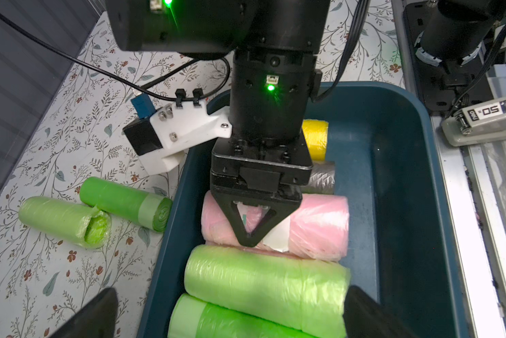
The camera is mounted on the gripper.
the green roll at (291, 291) distance along gripper axis: 5.4 cm
the dark teal storage box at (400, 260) depth along approach from the jaw tips: 10.0 cm
required lateral move for the dark teal storage box: Right
lateral gap from the fingertips to the green roll at (291, 291): 4.8 cm right
gap fingertips the pink roll at (318, 240): 12.0 cm
